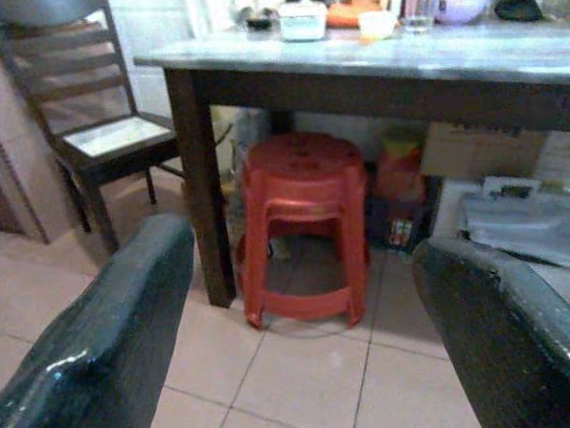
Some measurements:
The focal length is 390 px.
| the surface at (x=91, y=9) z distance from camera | 1253 mm |
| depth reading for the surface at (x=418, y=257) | 108 mm |
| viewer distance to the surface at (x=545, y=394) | 60 mm |
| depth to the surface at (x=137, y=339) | 66 mm |
